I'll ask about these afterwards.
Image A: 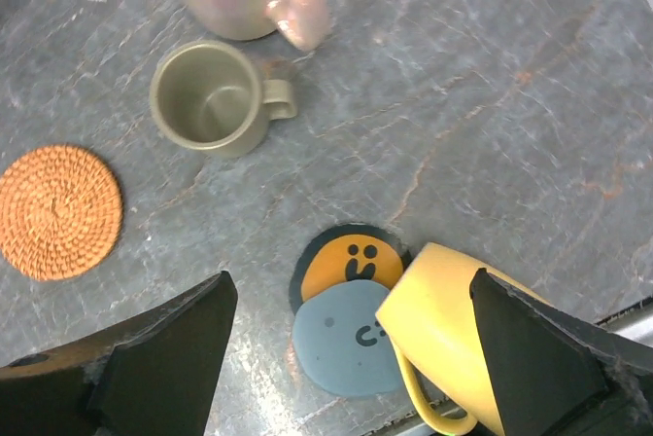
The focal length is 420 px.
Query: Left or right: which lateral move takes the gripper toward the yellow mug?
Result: Right.
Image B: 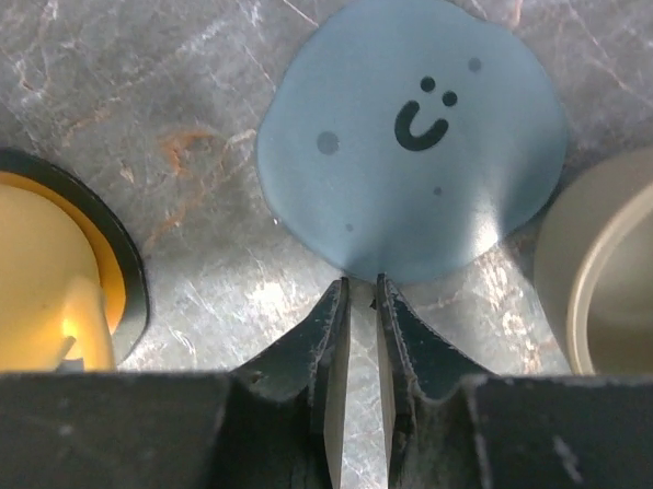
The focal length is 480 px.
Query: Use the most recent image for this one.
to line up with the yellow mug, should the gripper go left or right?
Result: Left.
